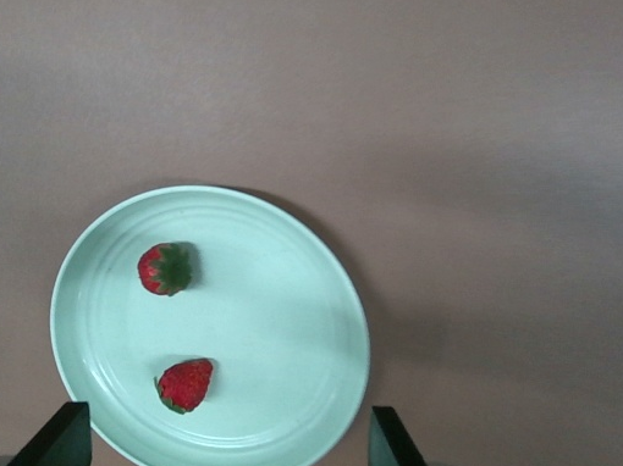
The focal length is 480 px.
Operator: State the lateral offset of the plate at x=271, y=309 with respect to the gripper tips. (in cm) Return JSON. Use signs: + is right.
Robot: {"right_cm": 1.7}
Operator: what's the side-to-side gap from the fingers to the red strawberry at x=181, y=388
(in cm) Return JSON. Positive means right.
Robot: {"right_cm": -3.8}
Operator: Which vertical adjustment, up or down in the camera picture, aims the jaws straight at the plate at x=271, y=309? Return JSON.
Robot: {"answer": "up"}
Operator: How much more forward travel do the fingers need to be level with the red strawberry at x=181, y=388? (in cm) Return JSON.
Robot: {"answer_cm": 12.3}
